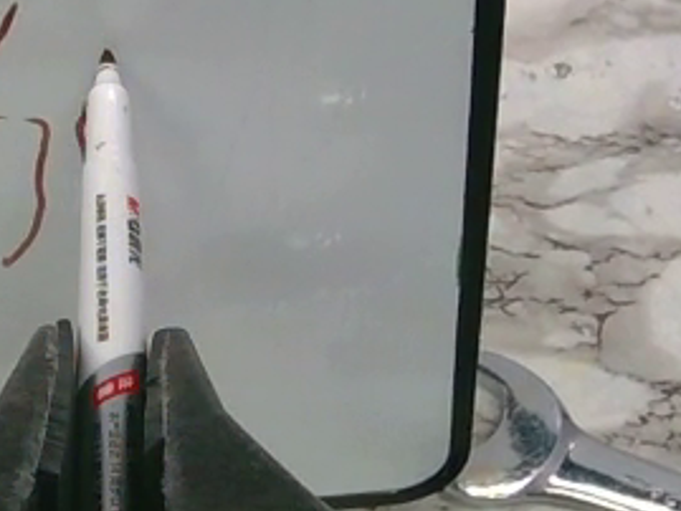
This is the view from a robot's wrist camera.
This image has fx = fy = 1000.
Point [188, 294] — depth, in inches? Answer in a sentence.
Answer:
The range from the camera to point [188, 294] is 9.1 in.
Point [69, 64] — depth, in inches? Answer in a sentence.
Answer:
The range from the camera to point [69, 64] is 7.7 in.
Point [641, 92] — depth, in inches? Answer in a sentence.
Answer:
The range from the camera to point [641, 92] is 15.0 in.
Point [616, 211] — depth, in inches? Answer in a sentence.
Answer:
The range from the camera to point [616, 211] is 14.1 in.
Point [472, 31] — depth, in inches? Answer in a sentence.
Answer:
The range from the camera to point [472, 31] is 7.9 in.
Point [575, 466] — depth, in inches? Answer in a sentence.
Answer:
The range from the camera to point [575, 466] is 12.2 in.
